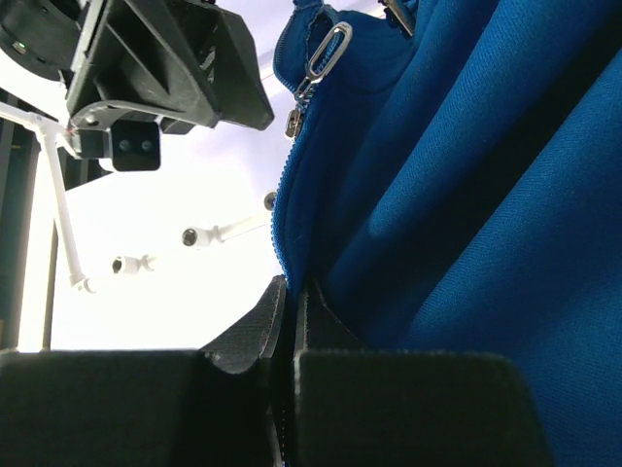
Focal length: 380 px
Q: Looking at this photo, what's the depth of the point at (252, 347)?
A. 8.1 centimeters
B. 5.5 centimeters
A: A
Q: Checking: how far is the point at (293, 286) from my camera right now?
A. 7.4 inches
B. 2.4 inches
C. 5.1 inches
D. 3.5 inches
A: C
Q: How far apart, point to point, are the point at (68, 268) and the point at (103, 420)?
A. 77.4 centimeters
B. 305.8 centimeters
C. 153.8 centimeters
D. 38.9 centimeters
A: A
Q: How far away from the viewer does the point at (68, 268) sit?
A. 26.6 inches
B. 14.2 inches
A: A
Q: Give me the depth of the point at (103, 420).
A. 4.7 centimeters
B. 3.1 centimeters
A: B
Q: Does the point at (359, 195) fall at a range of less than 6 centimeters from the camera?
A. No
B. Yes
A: A
